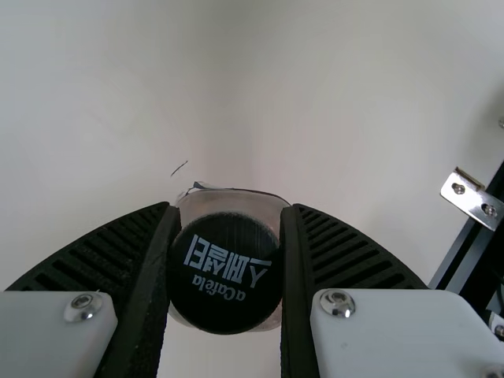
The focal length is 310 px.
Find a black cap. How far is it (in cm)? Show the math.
Location: (224, 259)
Edge pixels: (224, 213), (224, 333)
Span in the image = 333 - 213 = 120 px
True span ≈ 4.0 cm
Distance = focal length × true span / span in the image = 310 × 4.0 / 120 = 10.3 cm
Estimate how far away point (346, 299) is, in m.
0.069
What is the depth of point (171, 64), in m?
0.333
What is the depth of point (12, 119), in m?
0.315
